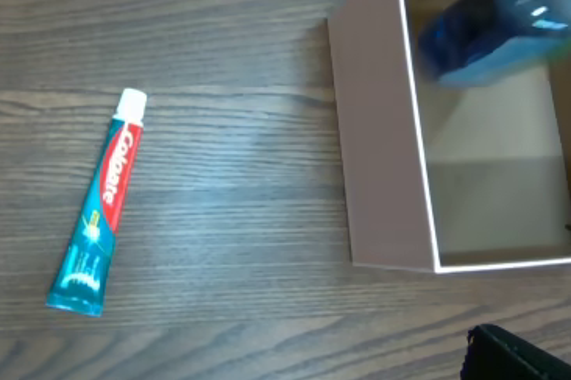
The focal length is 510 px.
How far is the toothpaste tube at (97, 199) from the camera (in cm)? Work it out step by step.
Physical size ≈ 14.1 cm
Endpoints: (73, 310), (121, 92)
Size in pixels = sqrt((121 - 73)^2 + (310 - 92)^2) = 223 px
Depth = focal length * physical size / size in pixels = 510 * 14.1 / 223 = 32.2 cm
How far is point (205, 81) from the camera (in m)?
0.360
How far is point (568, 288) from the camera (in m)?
0.376
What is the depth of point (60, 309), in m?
0.319
